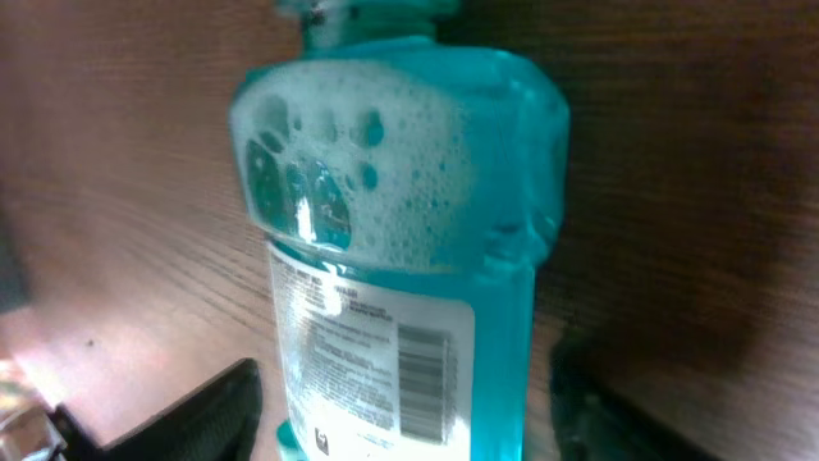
Query: Operator question: how far should I jog the arm left/right and up/down to center on the bottle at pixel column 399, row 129? No need to be exact.
Result: Left 0 inches; up 2 inches
